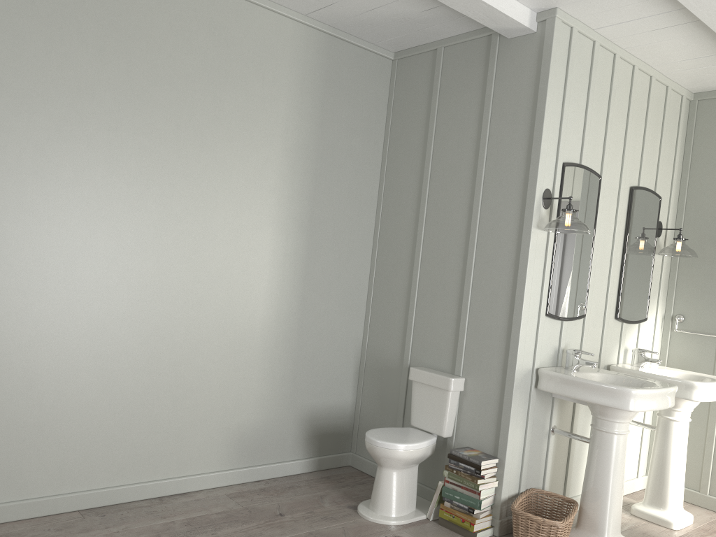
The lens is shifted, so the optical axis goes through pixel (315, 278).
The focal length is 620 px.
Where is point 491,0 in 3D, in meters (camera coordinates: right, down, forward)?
(0.87, -1.36, 3.03)

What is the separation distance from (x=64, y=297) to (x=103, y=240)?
1.09 ft

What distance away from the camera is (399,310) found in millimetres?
3927

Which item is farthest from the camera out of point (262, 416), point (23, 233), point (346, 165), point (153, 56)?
point (346, 165)

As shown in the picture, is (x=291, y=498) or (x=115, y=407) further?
(x=291, y=498)

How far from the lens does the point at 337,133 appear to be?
388cm

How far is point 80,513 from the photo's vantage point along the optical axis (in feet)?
9.90

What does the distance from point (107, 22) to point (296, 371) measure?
219 cm

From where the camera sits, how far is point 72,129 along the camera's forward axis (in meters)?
2.89

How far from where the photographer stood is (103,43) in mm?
2942

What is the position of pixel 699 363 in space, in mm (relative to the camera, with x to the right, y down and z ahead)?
(2590, 577, 4160)

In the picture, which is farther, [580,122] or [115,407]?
[580,122]

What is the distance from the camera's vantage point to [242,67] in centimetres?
342

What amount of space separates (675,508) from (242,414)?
264 cm

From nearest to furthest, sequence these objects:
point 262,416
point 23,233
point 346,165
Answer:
1. point 23,233
2. point 262,416
3. point 346,165

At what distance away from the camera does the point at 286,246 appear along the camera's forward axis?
12.2ft

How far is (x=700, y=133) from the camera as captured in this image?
425 centimetres

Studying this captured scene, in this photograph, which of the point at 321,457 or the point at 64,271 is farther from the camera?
the point at 321,457

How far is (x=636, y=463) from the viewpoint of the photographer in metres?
4.26

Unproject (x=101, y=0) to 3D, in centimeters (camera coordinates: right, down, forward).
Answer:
(-101, -131, 292)

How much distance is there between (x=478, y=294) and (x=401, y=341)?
652 mm

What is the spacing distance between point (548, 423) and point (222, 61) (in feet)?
8.87

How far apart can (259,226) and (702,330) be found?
3.06 m
